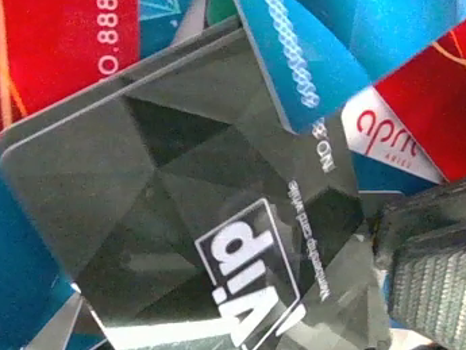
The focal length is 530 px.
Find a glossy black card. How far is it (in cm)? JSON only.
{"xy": [205, 225], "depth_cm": 8.9}
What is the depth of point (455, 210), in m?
0.108
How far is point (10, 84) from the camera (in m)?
0.070
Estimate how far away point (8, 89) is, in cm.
7.0
